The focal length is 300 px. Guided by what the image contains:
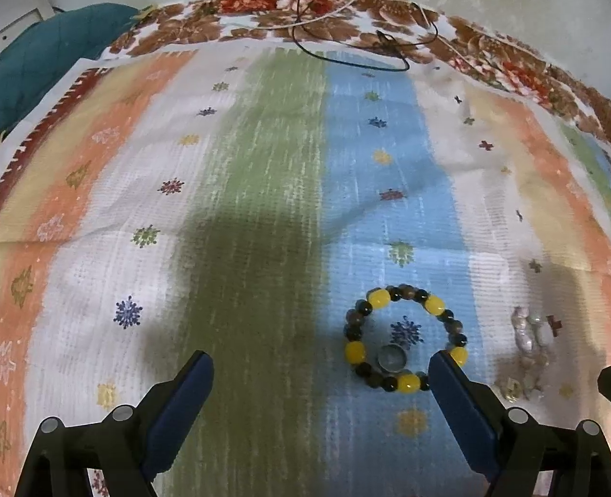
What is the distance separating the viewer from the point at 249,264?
0.20m

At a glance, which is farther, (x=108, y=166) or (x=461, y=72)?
(x=461, y=72)

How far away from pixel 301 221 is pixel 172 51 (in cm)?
46.4

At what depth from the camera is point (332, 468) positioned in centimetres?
12.9

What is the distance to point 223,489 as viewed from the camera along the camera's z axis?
0.12m

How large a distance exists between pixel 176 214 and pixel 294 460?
19.1cm

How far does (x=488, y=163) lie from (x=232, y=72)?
0.35 metres

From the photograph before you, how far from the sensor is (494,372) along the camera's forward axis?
0.16 metres

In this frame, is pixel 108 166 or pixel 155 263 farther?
pixel 108 166

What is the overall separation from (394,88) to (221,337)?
0.37 m

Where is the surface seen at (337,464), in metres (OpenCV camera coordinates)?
(0.017, 0.119, 0.130)

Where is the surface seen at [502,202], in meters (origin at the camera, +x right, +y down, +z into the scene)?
(0.194, -0.051, 0.243)

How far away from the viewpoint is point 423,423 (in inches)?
5.74

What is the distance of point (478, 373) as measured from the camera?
161 millimetres

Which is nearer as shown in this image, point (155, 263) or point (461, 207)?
point (155, 263)

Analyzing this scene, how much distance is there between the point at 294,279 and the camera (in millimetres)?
194

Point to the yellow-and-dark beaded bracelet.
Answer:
(404, 336)

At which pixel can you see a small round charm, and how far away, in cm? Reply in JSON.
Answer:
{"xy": [392, 358], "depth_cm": 16.8}

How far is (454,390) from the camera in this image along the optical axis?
0.08m
